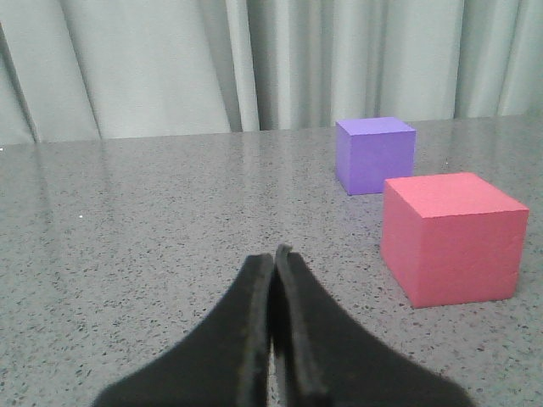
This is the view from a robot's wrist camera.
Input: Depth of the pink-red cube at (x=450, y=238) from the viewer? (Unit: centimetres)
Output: Depth: 22.6 cm.
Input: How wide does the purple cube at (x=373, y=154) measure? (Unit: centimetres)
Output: About 7.6 cm, judging by the image.
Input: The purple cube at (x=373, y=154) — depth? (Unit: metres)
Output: Maybe 0.383 m.
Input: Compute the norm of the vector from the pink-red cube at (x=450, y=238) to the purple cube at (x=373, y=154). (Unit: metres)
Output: It comes to 0.167 m.
